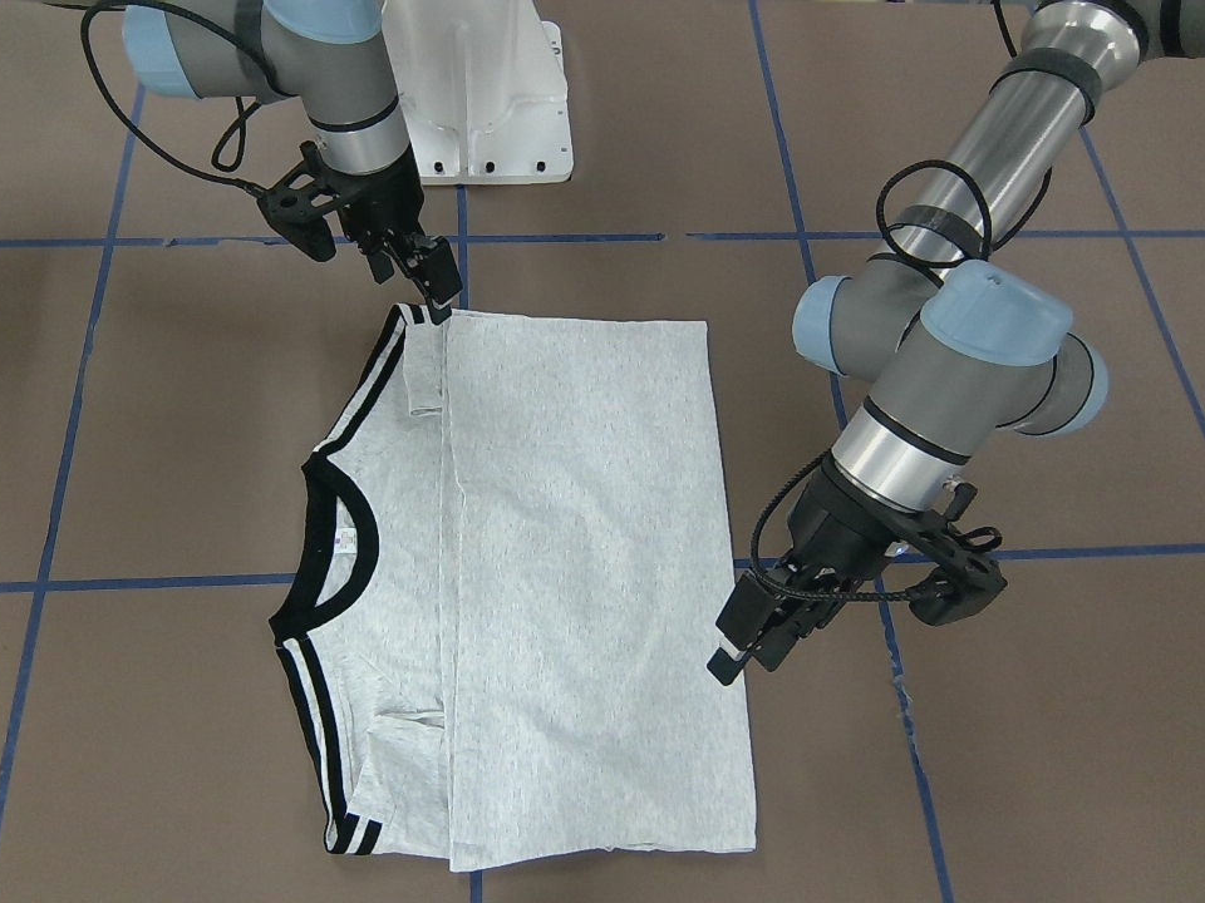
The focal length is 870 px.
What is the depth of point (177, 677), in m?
0.782
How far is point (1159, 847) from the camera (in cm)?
75.6
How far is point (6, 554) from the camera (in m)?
0.820
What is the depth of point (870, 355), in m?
0.668
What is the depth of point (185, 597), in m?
0.811
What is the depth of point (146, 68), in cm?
65.4
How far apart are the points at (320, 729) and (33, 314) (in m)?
0.552
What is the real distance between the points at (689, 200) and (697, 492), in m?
0.387
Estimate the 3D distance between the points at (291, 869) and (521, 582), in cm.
31.2
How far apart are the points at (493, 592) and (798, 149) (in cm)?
68.2
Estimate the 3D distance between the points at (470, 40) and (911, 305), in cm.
54.8
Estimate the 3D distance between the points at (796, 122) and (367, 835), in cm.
96.2
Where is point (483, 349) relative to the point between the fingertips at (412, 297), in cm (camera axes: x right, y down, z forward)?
6.9, 4.5, 5.2
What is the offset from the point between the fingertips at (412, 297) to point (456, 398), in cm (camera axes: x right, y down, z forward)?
4.2, 9.9, 2.8
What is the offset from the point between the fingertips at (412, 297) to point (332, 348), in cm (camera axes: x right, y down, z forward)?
-9.4, 4.3, 6.1
